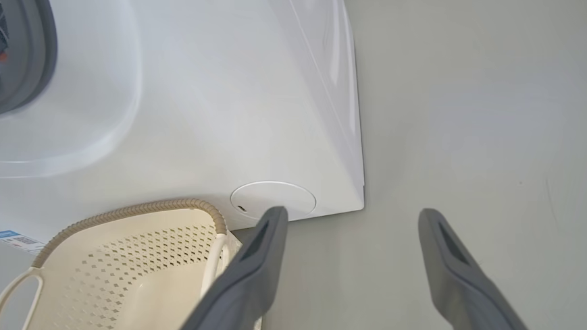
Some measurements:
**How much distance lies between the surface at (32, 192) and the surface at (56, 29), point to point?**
about 24.4 cm

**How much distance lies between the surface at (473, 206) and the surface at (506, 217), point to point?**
about 3.8 cm

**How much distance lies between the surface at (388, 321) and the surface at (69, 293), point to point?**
about 41.1 cm

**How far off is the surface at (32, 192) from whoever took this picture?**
about 42.2 cm

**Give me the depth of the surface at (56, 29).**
about 26.3 cm

